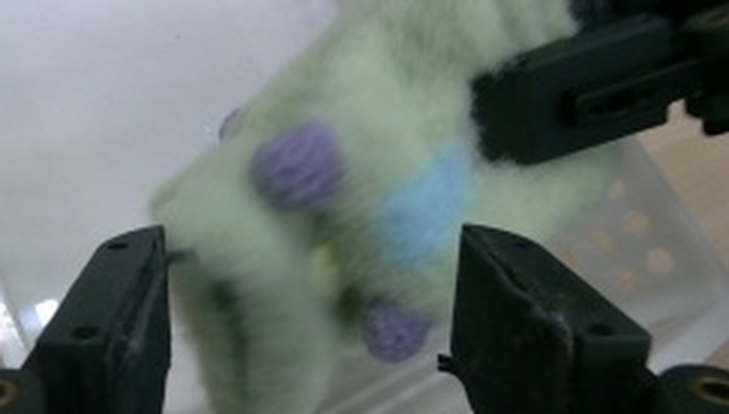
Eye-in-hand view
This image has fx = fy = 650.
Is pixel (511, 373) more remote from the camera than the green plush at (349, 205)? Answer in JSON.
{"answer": false}
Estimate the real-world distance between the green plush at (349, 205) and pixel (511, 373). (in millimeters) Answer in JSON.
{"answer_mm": 63}
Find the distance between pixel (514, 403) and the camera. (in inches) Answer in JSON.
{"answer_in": 3.4}
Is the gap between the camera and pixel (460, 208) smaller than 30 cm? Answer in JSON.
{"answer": true}
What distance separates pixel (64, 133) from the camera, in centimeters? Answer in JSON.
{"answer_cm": 22.7}
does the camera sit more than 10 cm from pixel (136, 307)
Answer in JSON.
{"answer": false}
